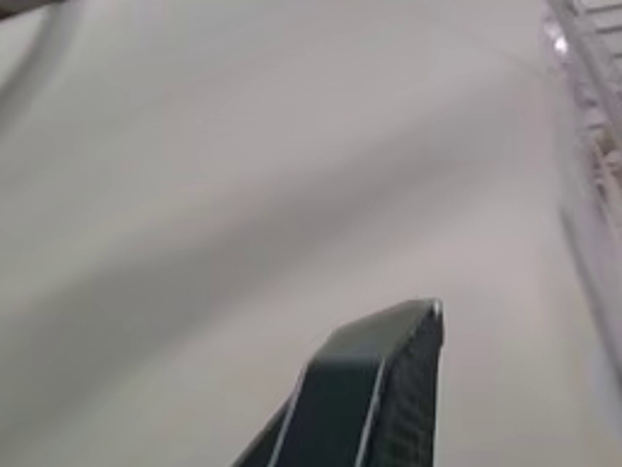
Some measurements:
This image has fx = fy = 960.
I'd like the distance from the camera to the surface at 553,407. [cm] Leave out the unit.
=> 33.1
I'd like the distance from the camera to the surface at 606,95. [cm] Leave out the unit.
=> 24.9
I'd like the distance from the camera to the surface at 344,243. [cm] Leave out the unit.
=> 44.2
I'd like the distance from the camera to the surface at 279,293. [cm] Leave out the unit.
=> 42.3
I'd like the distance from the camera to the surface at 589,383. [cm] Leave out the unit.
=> 33.7
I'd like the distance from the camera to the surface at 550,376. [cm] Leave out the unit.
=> 34.3
